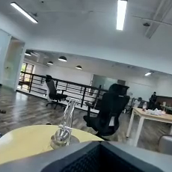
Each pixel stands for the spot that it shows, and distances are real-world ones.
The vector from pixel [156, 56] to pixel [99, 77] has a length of 2.57 metres.
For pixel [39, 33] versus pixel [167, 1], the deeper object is pixel [39, 33].
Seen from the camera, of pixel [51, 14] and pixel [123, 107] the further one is pixel [51, 14].
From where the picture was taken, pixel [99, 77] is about 5.07 metres away.
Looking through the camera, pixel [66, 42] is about 4.39 metres away.
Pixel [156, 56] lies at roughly 3.60 metres from the camera.
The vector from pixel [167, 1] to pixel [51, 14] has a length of 4.24 metres.
